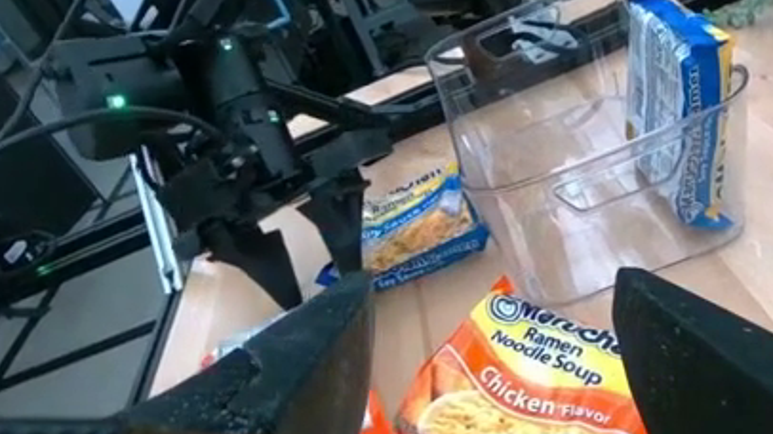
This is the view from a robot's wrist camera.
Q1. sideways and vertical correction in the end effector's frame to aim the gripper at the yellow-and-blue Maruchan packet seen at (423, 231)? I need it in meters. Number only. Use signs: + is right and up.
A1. [-0.019, -0.142]

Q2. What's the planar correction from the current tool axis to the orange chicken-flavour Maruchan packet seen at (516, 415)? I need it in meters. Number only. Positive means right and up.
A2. [+0.030, -0.155]

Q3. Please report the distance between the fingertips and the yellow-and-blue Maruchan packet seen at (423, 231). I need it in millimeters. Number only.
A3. 367

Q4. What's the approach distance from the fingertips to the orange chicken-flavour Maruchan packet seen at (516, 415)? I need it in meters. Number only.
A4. 0.148

